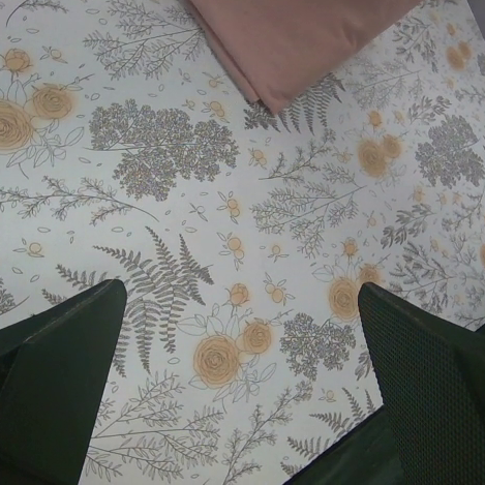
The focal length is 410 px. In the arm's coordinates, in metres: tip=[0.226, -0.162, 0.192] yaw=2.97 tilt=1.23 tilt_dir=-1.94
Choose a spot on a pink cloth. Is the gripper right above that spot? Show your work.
Pink cloth: at (276, 39)
Spot straight below the gripper: (125, 326)
Offset right in the picture ≈ 0.112 m
Offset up in the picture ≈ 0.277 m
Picture right, in the arm's axes = (cos(yaw), sin(yaw)) = (cos(2.97), sin(2.97)) = (-0.985, 0.171)
Picture up, in the arm's axes = (-sin(yaw), cos(yaw)) = (-0.171, -0.985)
Move = offset right * picture right + offset up * picture up = 0.112 * (-0.985, 0.171) + 0.277 * (-0.171, -0.985) = (-0.158, -0.254) m
New position = tip + move = (0.226, -0.162) + (-0.158, -0.254) = (0.068, -0.416) m
Distance to move = sqrt((-0.158)^2 + (-0.254)^2) = 0.299 m
Lined up (within 0.02 m)? 0.299 >= 0.02, so no
